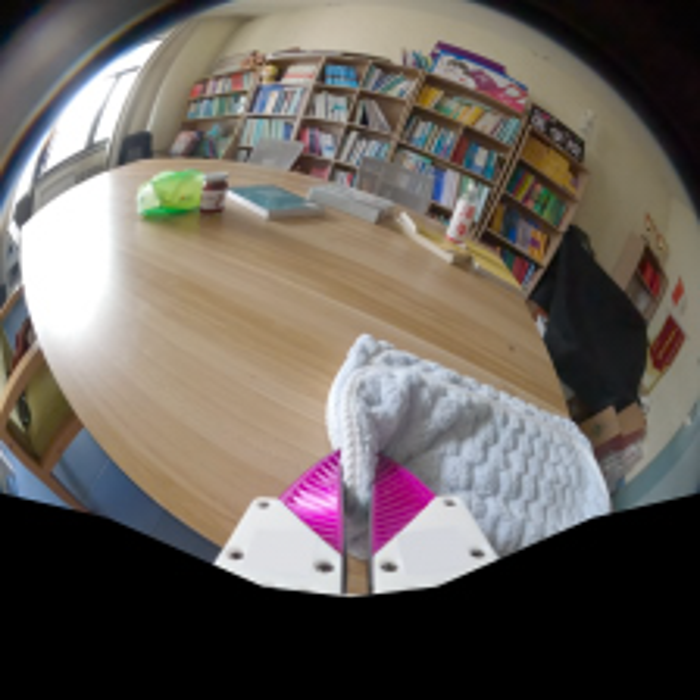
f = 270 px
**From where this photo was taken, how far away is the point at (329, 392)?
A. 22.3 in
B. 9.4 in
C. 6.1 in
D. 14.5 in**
B. 9.4 in

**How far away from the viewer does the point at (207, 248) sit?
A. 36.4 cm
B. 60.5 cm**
A. 36.4 cm

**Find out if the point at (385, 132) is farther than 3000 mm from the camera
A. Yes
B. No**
B. No

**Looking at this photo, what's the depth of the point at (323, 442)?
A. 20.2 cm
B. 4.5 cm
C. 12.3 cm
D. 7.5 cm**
A. 20.2 cm

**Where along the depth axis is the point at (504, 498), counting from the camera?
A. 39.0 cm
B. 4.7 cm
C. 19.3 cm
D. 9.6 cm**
C. 19.3 cm

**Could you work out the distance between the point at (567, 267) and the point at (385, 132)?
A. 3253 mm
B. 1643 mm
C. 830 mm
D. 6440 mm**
B. 1643 mm

